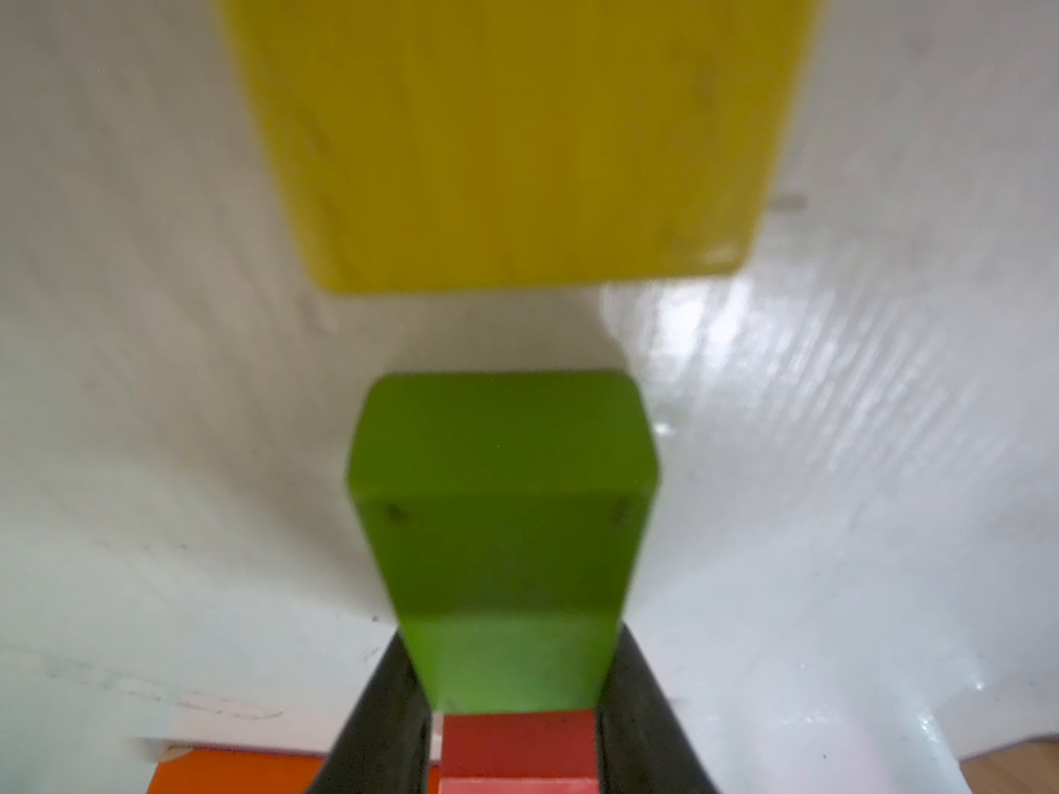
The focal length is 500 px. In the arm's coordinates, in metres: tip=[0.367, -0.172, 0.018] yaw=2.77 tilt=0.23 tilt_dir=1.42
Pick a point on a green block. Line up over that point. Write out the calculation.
Green block: pixel (553, 429)
Spot straight below the gripper: (513, 628)
Error right in the picture ≈ 0.004 m
Error up in the picture ≈ 0.062 m
Picture right, in the arm's axes = (cos(yaw), sin(yaw)) = (cos(2.77), sin(2.77)) = (-0.932, 0.363)
Picture up, in the arm's axes = (-sin(yaw), cos(yaw)) = (-0.363, -0.932)
Move = error right × picture right + error up × picture up = 0.004 × (-0.932, 0.363) + 0.062 × (-0.363, -0.932) = (-0.026, -0.056) m
New position = tip + move = (0.367, -0.172) + (-0.026, -0.056) = (0.341, -0.228) m
Distance to move = √((-0.026)² + (-0.056)²) = 0.062 m
Lined up to begin with (within 0.02 m)? 0.062 ≥ 0.02, so no
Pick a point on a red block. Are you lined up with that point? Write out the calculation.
Red block: pixel (513, 759)
Spot straight below the gripper: (513, 628)
Error right in the picture ≈ -0.001 m
Error up in the picture ≈ -0.047 m
Picture right, in the arm's axes = (cos(yaw), sin(yaw)) = (cos(2.77), sin(2.77)) = (-0.932, 0.363)
Picture up, in the arm's axes = (-sin(yaw), cos(yaw)) = (-0.363, -0.932)
Move = error right × picture right + error up × picture up = -0.001 × (-0.932, 0.363) + (-0.047) × (-0.363, -0.932) = (0.018, 0.043) m
New position = tip + move = (0.367, -0.172) + (0.018, 0.043) = (0.385, -0.129) m
Distance to move = √(0.018² + 0.043²) = 0.047 m
Lined up (within 0.02 m)? 0.047 ≥ 0.02, so no
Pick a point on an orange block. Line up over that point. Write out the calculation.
Orange block: pixel (205, 780)
Spot straight below the gripper: (513, 628)
Error right in the picture ≈ -0.092 m
Error up in the picture ≈ -0.083 m
Picture right, in the arm's axes = (cos(yaw), sin(yaw)) = (cos(2.77), sin(2.77)) = (-0.932, 0.363)
Picture up, in the arm's axes = (-sin(yaw), cos(yaw)) = (-0.363, -0.932)
Move = error right × picture right + error up × picture up = -0.092 × (-0.932, 0.363) + (-0.083) × (-0.363, -0.932) = (0.116, 0.044) m
New position = tip + move = (0.367, -0.172) + (0.116, 0.044) = (0.483, -0.128) m
Distance to move = √(0.116² + 0.044²) = 0.124 m
Lined up to begin with (within 0.02 m)? 0.124 ≥ 0.02, so no
